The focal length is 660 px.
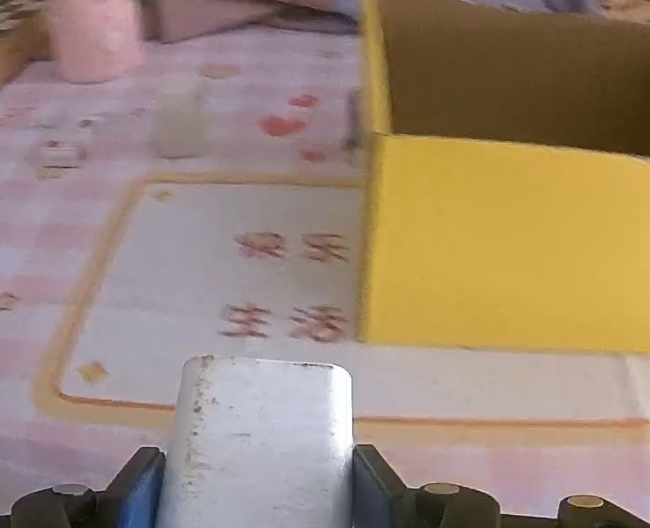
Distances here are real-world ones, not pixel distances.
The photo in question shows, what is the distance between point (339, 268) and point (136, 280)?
0.387 feet

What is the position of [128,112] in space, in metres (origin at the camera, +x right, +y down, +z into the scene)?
(-0.166, -0.132, 0.536)

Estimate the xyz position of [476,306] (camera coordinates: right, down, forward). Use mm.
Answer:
(75, 20, 318)

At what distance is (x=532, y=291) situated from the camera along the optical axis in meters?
0.309

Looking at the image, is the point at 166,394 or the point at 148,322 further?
the point at 148,322

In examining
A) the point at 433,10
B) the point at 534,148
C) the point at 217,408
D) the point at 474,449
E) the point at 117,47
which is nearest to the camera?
the point at 217,408

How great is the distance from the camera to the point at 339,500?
0.383ft

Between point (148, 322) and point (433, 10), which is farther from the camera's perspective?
point (433, 10)

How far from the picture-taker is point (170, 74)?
1.960ft

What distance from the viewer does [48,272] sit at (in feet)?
1.227

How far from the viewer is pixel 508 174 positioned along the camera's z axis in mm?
268

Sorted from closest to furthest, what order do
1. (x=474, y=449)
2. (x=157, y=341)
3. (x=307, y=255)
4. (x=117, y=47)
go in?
(x=474, y=449)
(x=157, y=341)
(x=307, y=255)
(x=117, y=47)

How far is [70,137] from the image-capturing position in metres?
0.503

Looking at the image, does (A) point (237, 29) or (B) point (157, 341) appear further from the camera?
(A) point (237, 29)

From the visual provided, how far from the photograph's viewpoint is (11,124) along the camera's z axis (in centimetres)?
52.7

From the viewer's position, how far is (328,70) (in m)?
0.608

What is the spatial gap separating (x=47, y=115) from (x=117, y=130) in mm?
82

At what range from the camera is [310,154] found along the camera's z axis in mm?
482

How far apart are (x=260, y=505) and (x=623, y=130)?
466mm

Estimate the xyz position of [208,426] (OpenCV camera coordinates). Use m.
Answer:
(-0.023, 0.032, 0.125)

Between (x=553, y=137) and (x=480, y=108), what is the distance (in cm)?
6.5

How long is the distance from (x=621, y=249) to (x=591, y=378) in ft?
0.243

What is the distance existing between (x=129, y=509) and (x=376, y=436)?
21.2 centimetres
